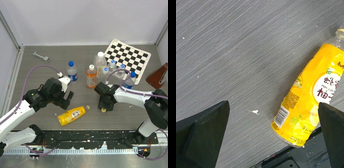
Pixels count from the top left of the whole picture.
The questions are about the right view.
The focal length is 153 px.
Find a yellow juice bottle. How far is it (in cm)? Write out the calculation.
Pixel: (313, 95)
Edge pixels: (299, 74), (334, 92)
Apparent span = sqrt((334 - 299)^2 + (92 - 74)^2) = 39 px
Physical span ≈ 6.2 cm
Distance = focal length * physical span / apparent span = 153 * 6.2 / 39 = 24.3 cm
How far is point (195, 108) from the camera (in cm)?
29.9
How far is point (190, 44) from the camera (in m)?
0.28
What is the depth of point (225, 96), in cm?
29.5
